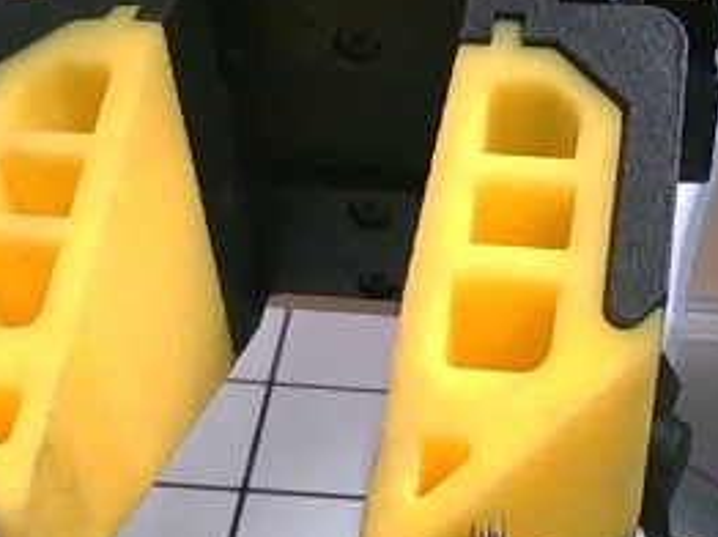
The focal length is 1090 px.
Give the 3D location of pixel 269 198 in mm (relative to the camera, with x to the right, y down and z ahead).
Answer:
(-13, -11, 169)

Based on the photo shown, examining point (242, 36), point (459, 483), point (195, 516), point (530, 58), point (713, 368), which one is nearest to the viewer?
point (459, 483)

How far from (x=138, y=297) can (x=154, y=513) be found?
453 millimetres

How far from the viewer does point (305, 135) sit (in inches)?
6.38

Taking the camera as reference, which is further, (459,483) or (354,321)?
(354,321)

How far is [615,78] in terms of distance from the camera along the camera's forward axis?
0.117 meters

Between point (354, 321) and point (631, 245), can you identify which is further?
point (354, 321)

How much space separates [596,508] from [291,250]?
78 millimetres

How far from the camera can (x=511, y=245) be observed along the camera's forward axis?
0.379 feet

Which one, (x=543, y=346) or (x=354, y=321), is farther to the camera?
(x=354, y=321)

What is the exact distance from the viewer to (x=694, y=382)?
68.5 centimetres

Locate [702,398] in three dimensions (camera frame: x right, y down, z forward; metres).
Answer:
(0.217, 0.082, 0.670)

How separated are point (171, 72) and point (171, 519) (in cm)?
45.2

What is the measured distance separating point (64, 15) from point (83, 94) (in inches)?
0.43

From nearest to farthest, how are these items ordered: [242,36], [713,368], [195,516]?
[242,36] < [195,516] < [713,368]

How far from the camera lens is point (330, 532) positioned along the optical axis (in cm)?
55.0

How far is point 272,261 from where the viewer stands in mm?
176

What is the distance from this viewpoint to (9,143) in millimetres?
124

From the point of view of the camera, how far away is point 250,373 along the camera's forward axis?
2.217 ft

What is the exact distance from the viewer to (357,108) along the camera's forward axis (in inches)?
6.17

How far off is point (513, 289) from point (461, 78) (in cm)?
2.6

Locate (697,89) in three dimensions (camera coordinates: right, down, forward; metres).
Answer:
(0.048, -0.026, 0.150)

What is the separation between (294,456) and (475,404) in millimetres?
514
